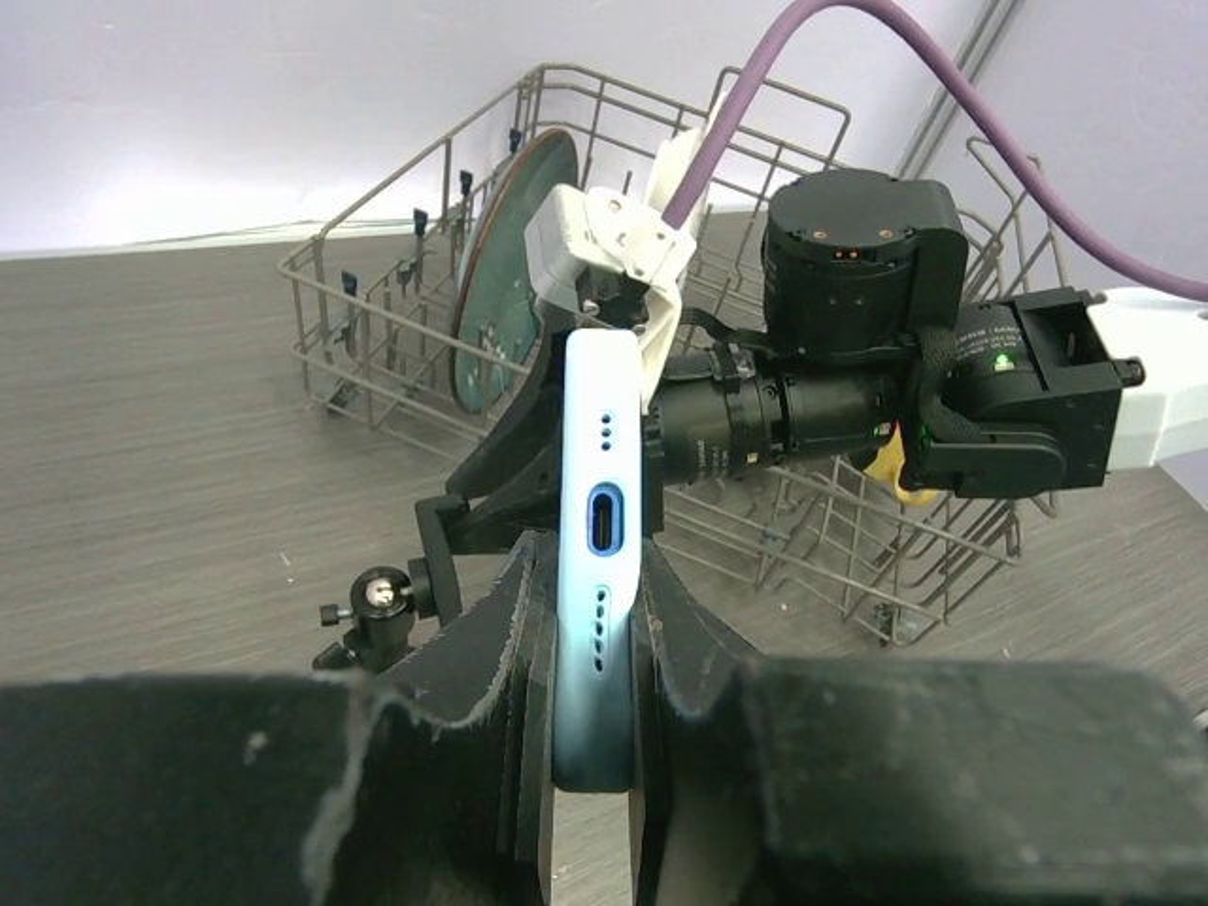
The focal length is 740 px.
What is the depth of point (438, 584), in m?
0.32
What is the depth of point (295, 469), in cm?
56.0
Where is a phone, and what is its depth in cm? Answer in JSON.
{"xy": [601, 404], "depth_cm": 11.5}
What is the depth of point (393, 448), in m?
0.59
